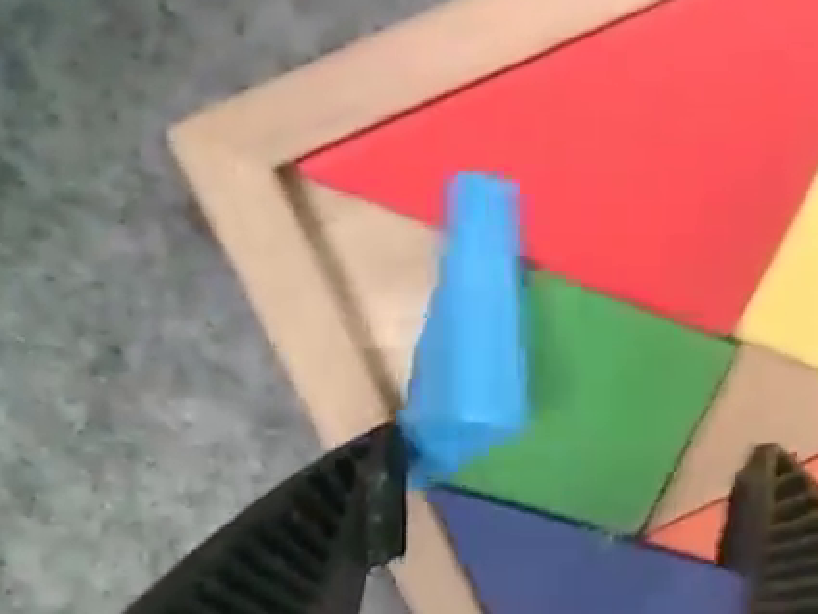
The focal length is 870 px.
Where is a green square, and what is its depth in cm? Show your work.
Pixel: (613, 385)
Edges: (552, 512), (634, 306)
Apparent size = sqrt((634 - 552)^2 + (512 - 306)^2) = 222 px
Physical size ≈ 3.6 cm
Distance from the camera = focal length * physical size / apparent size = 870 * 3.6 / 222 = 14.1 cm
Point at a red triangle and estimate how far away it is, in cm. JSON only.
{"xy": [651, 126], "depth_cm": 12.3}
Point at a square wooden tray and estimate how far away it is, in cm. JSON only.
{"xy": [256, 183], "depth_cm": 11.7}
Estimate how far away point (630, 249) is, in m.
0.129
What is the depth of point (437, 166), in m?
0.121
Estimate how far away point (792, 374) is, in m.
0.138
